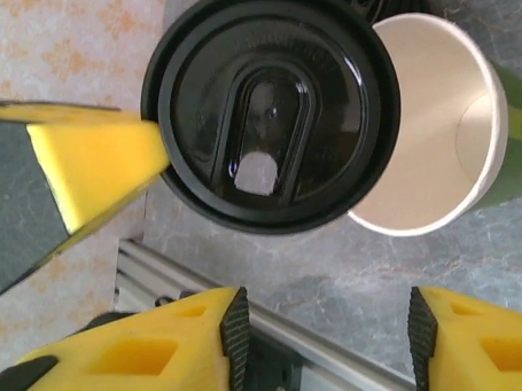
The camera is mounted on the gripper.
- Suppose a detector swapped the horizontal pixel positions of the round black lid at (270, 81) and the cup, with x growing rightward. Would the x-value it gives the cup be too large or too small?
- too small
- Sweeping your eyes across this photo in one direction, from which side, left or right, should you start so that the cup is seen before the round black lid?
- right
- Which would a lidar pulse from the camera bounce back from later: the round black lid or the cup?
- the cup
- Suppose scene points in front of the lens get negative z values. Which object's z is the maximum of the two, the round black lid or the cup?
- the round black lid
